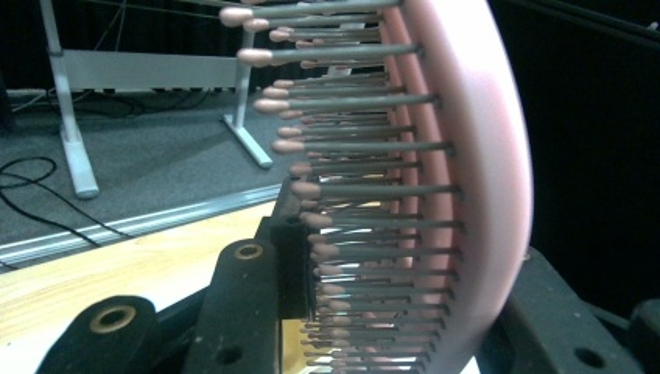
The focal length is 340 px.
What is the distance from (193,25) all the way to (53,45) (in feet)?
1.909

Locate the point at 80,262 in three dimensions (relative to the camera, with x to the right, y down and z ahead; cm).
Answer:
(-27.5, 8.3, 36.9)

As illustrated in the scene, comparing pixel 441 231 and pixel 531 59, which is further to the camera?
pixel 531 59

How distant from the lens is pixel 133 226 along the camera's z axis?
1.164 m

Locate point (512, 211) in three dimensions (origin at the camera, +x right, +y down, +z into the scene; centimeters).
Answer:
(2.8, 0.4, 5.2)

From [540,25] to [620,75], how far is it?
0.277m

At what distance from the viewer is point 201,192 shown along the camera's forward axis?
1.390 metres

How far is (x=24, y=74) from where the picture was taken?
4.556 feet

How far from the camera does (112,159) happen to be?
1.409m

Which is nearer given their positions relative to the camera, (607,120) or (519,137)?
(519,137)

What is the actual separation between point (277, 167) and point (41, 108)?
3.621 ft

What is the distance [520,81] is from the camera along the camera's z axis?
3.556 feet

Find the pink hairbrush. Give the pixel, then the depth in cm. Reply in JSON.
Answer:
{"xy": [467, 156], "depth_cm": 5.1}

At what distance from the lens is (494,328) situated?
65 mm

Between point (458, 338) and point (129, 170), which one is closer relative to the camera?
point (458, 338)

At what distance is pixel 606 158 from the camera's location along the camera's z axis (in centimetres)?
89.0

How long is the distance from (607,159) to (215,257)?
1.011m

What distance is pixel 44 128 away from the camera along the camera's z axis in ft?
4.756
